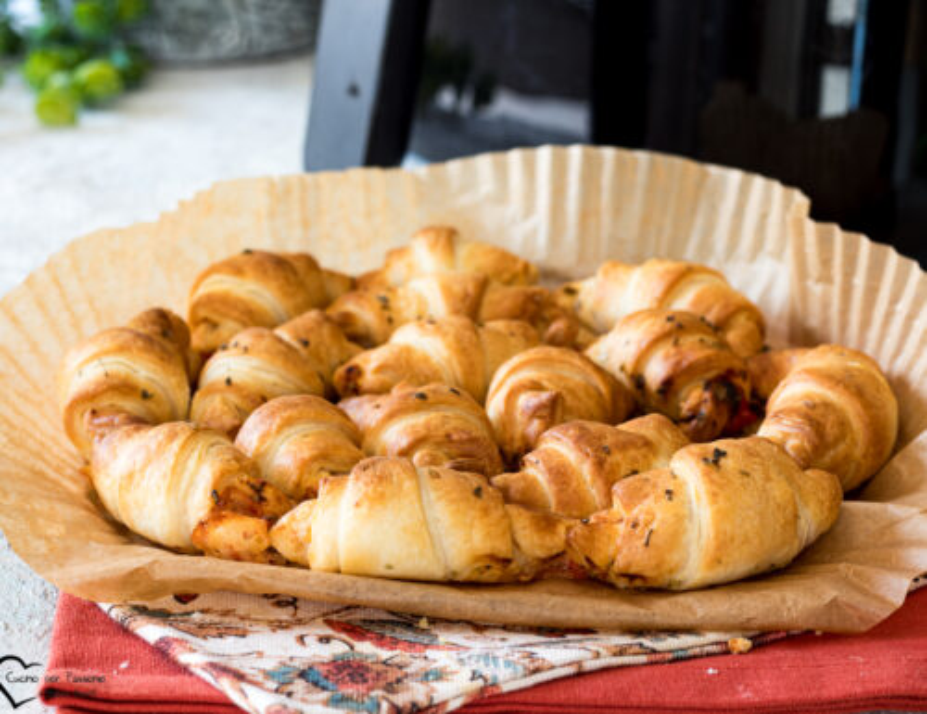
### Need to know how long the stack of croissant at (475, 420) is before moving on. Answer in millimetres.
Lengthwise, the stack of croissant at (475, 420) comes in at around 227 mm.

### Report the longest visible dimension of the baked croissant at (419, 527). Answer in millimetres.
The longest side of the baked croissant at (419, 527) is approximately 70 mm.

### Which is closest to the camera between the croissant with herb flecks at (677, 369) and the baked croissant at (419, 527)?
Between the croissant with herb flecks at (677, 369) and the baked croissant at (419, 527), the one more in the foreground is the baked croissant.

### Find the distance between the stack of croissant at (475, 420) and the croissant with herb flecks at (677, 369). Answer in millimetres.
Taking depth into account, the stack of croissant at (475, 420) and the croissant with herb flecks at (677, 369) are 63 mm apart.

